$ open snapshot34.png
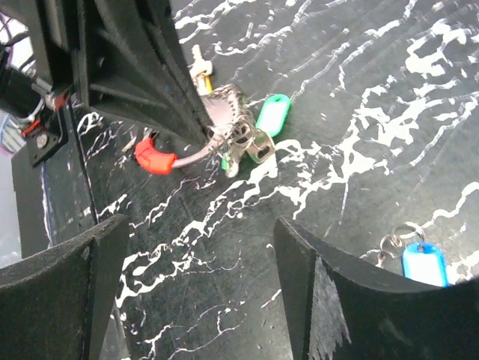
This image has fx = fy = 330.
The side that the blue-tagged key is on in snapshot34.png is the right.
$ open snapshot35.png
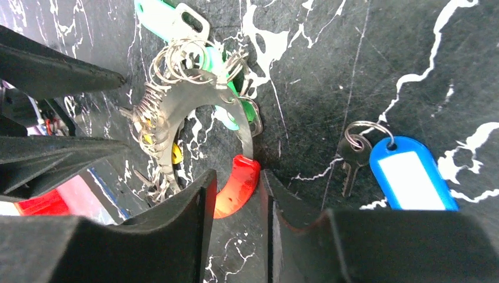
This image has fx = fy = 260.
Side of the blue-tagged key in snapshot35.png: right.
